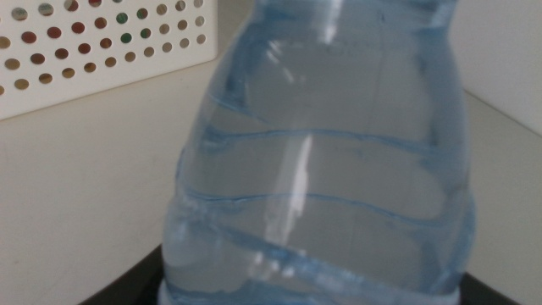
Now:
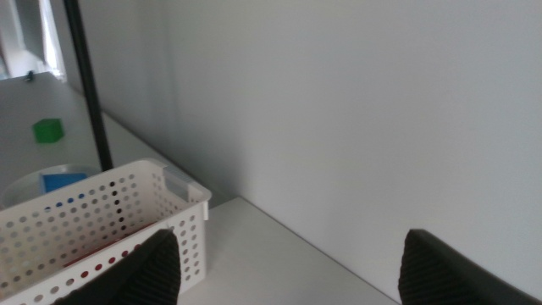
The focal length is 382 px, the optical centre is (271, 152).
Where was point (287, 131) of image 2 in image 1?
out of view
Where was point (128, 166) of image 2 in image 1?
out of view
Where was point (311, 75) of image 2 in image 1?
out of view
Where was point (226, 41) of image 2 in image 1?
out of view
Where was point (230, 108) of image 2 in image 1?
out of view
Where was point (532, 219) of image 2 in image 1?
out of view
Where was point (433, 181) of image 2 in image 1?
out of view
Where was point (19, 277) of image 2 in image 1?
out of view
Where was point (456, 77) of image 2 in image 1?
out of view
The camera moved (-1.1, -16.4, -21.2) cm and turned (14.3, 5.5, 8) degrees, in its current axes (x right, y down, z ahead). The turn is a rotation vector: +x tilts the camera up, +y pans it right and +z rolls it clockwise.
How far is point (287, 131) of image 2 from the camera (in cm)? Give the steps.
Match in image 1: out of view, so can't triangulate
Estimated depth ~ 58.1 cm
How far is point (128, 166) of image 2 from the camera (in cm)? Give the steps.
Match in image 1: out of view, so can't triangulate
Estimated depth ~ 58.1 cm
